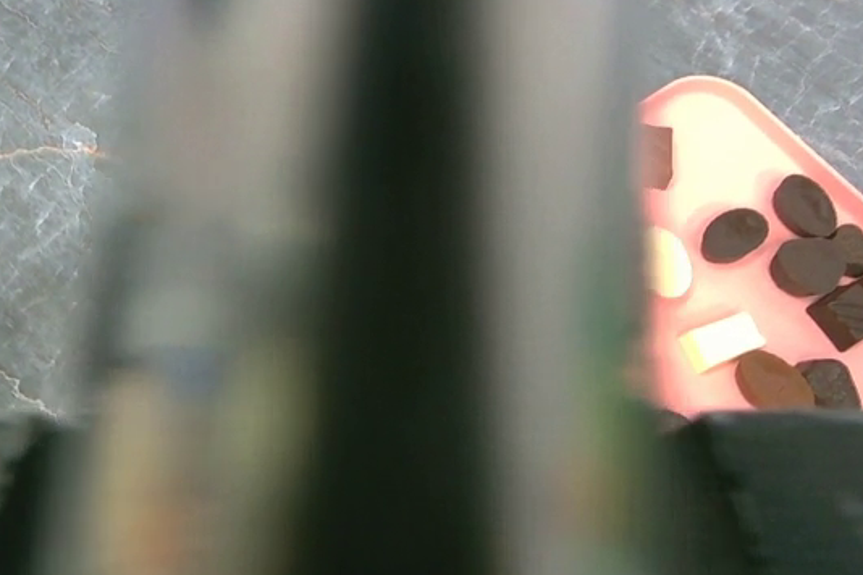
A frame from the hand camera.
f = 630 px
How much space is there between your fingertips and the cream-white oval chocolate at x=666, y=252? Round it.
9 inches
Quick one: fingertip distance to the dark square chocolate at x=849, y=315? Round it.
11 inches
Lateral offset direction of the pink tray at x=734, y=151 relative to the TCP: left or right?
Right
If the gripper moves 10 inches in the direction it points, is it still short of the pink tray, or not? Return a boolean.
False
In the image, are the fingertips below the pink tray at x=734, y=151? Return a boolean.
True
